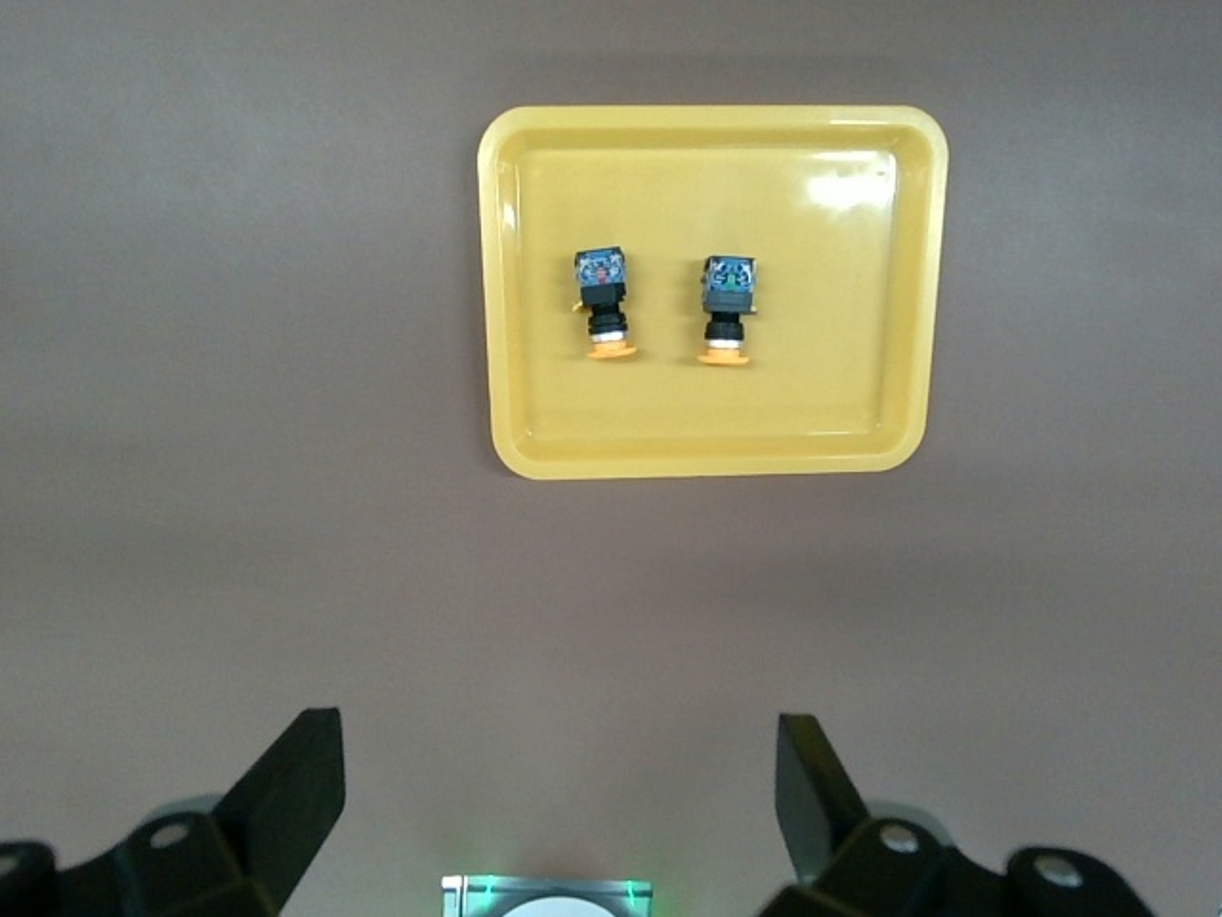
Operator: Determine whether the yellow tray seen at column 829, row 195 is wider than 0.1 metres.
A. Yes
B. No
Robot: A
